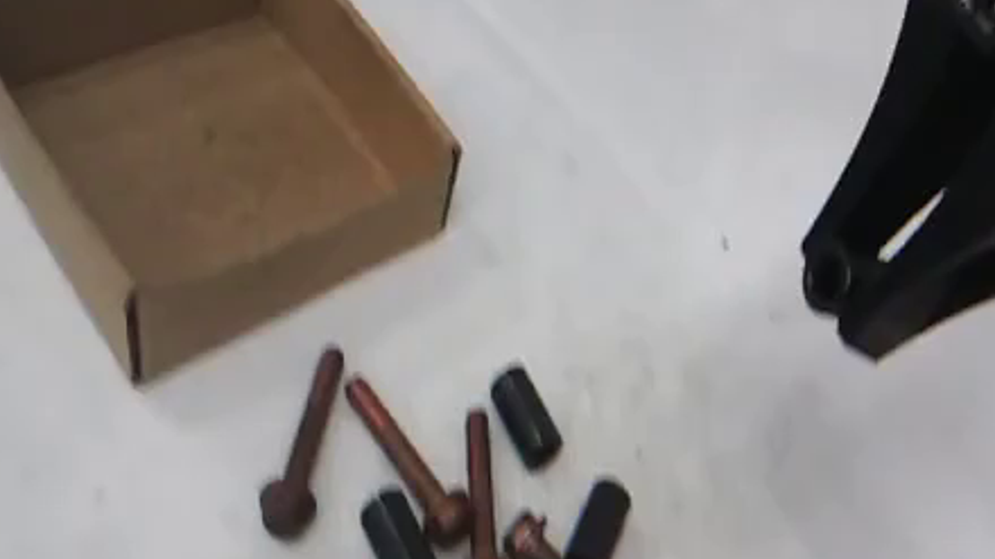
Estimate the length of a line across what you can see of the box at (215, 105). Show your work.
Real size ~ 13.8 cm
Endpoints: (26, 200), (368, 29)
Size in the image = sqrt((368 - 26)**2 + (200 - 29)**2) = 382 px
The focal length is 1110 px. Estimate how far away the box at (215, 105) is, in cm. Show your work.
Depth = focal length * real size / size in the image = 1110 * 13.8 / 382 = 40.1 cm
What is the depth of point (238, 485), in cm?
36.4
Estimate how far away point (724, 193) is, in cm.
52.3
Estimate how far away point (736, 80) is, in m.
0.579
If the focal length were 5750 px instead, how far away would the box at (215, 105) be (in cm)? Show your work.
Depth = focal length * real size / size in the image = 5750 * 13.8 / 382 = 207.7 cm
